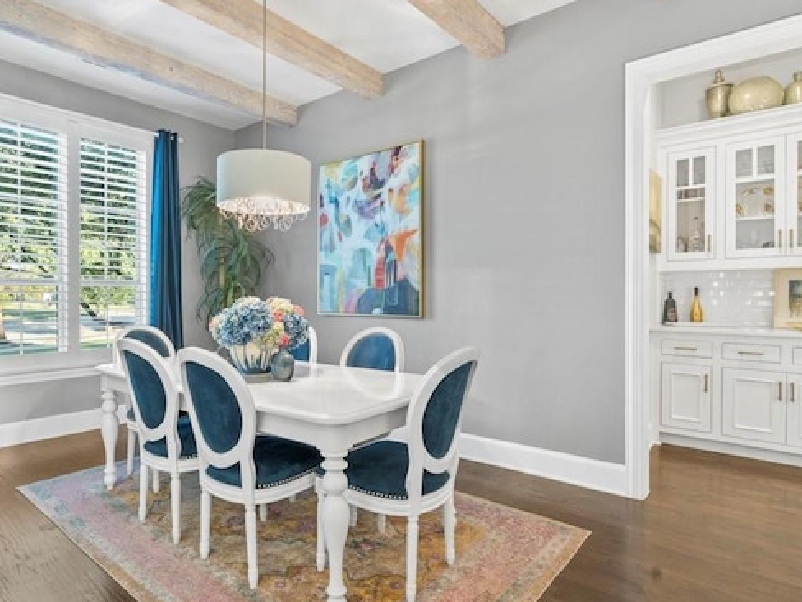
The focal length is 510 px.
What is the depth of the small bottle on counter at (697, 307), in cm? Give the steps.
Edge pixels: (696, 286), (696, 323)
Actual size ≈ 30.7 cm
Apparent size = 323 - 286 = 37 px
Distance from the camera = focal length × actual size / apparent size = 510 × 30.7 / 37 = 423.2 cm
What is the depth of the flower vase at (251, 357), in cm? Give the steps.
Edge pixels: (227, 351), (276, 351)
Actual size ≈ 25.1 cm
Apparent size = 276 - 227 = 49 px
Distance from the camera = focal length × actual size / apparent size = 510 × 25.1 / 49 = 261.2 cm
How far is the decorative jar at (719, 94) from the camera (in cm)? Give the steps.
Edge pixels: (720, 70), (713, 118)
Actual size ≈ 38.1 cm
Apparent size = √((720 - 713)² + (118 - 70)²) = 49 px
Distance from the camera = focal length × actual size / apparent size = 510 × 38.1 / 49 = 396.6 cm
